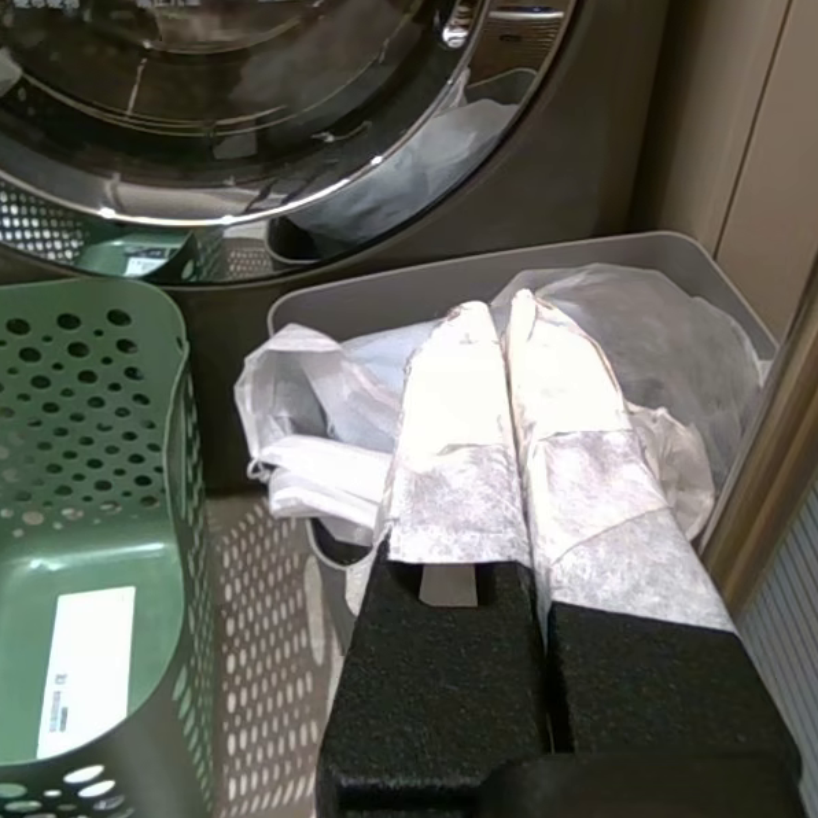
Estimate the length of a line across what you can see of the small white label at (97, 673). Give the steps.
Real size ≈ 7.5 cm
Endpoints: (47, 667), (129, 677)
Size in pixels = √((129 - 47)² + (677 - 667)²) = 83 px
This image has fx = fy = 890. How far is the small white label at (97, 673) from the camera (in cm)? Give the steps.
Depth = focal length × real size / size in pixels = 890 × 7.5 / 83 = 80.4 cm
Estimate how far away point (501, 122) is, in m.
0.636
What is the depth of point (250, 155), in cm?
63.5
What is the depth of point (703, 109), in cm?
66.9
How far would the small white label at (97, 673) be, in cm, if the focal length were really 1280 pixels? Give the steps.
Depth = focal length × real size / size in pixels = 1280 × 7.5 / 83 = 115.7 cm
